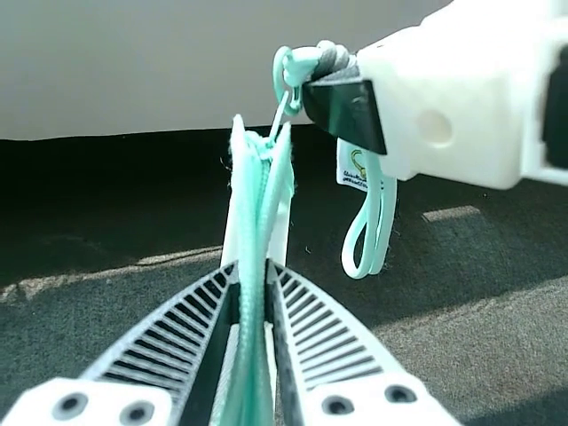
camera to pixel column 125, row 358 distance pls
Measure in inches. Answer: 3.4 in.
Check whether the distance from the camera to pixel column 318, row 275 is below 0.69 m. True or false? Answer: True.
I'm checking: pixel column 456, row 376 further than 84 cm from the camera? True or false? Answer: False.
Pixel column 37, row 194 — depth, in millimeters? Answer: 399 mm.
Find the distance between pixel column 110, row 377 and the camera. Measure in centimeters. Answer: 8.0 cm.
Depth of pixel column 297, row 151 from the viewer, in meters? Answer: 0.513 m.
